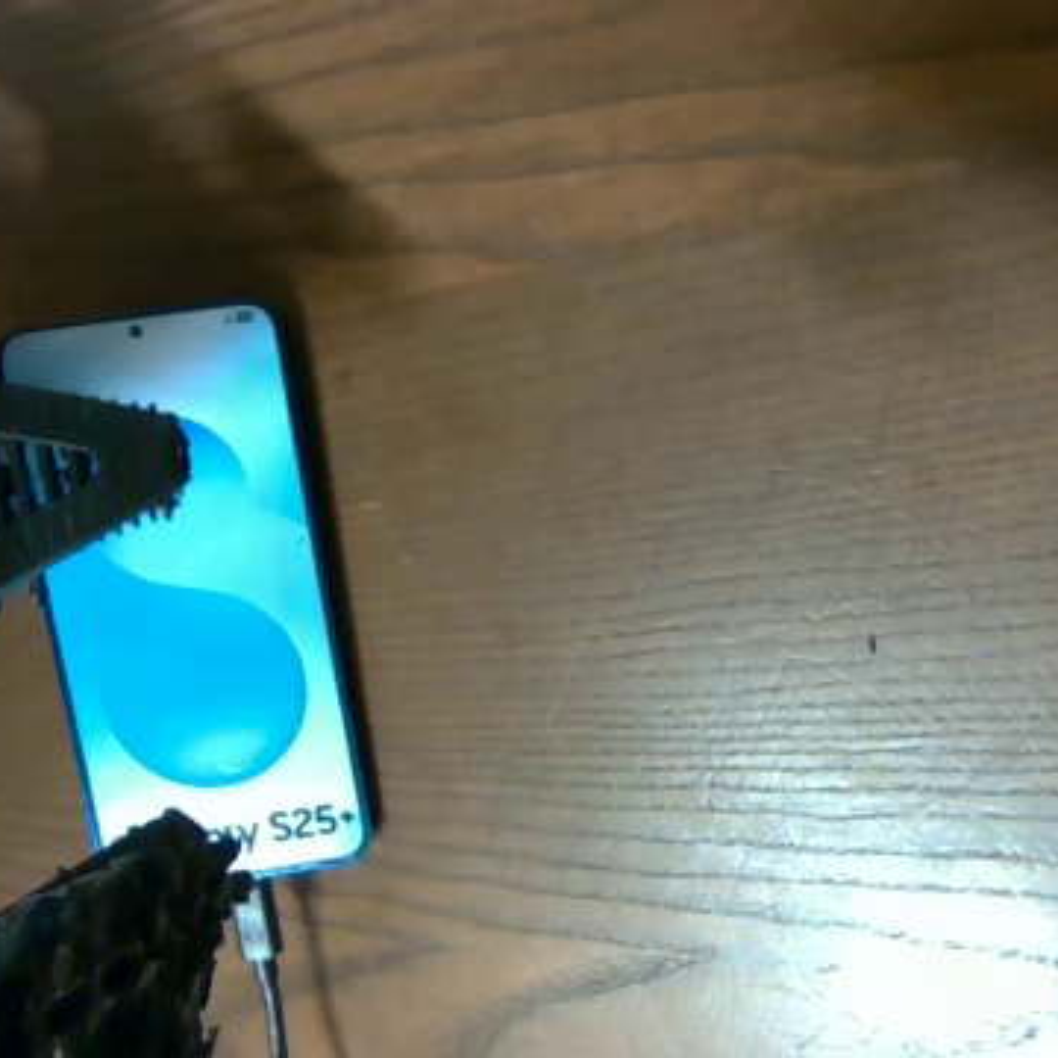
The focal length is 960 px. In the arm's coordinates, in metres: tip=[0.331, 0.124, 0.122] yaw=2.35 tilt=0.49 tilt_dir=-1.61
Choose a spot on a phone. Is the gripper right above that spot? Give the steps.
Phone: at (204, 659)
Going straight down, the gripper lands at: (854, 634)
Offset right in the image: about -0.173 m
Offset up in the image: about -0.017 m
Image right, in the arm's axes = (cos(yaw), sin(yaw)) = (cos(2.35), sin(2.35)) = (-0.703, 0.711)
Image up, in the arm's axes = (-sin(yaw), cos(yaw)) = (-0.711, -0.703)
Move = offset right * image right + offset up * image up = -0.173 * (-0.703, 0.711) + (-0.017) * (-0.711, -0.703) = (0.134, -0.111) m
New position = tip + move = (0.331, 0.124) + (0.134, -0.111) = (0.465, 0.013) m
Length of the move = sqrt(0.134^2 + (-0.111)^2) = 0.174 m
Lined up (within 0.02 m)? 0.174 >= 0.02, so no
